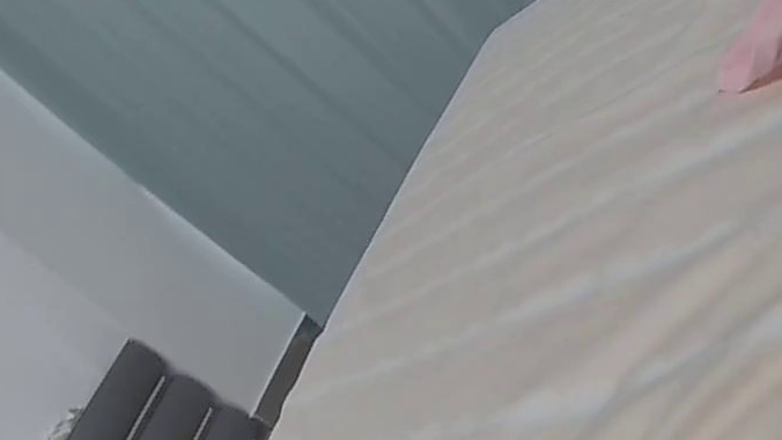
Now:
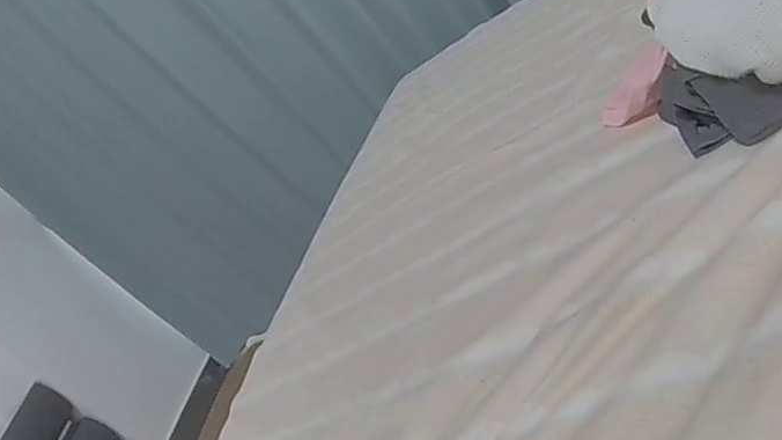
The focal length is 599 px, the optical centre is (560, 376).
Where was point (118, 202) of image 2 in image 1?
[212, 161]
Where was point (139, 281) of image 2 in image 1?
[236, 240]
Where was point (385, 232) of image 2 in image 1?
[456, 213]
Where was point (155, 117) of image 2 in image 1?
[246, 76]
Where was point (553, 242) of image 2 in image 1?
[646, 253]
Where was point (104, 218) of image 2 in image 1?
[199, 177]
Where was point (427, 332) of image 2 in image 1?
[481, 361]
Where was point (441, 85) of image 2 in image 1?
[535, 37]
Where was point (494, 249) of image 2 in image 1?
[571, 253]
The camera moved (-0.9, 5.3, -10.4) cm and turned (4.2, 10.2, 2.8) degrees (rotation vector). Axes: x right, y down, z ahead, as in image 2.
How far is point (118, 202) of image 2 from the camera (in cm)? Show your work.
Same point in image 1: (212, 161)
Lens distortion: too large to triangulate
Depth ≈ 158.9 cm
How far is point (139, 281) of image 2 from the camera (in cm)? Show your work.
Same point in image 1: (236, 240)
Lens distortion: too large to triangulate
Depth ≈ 180.8 cm
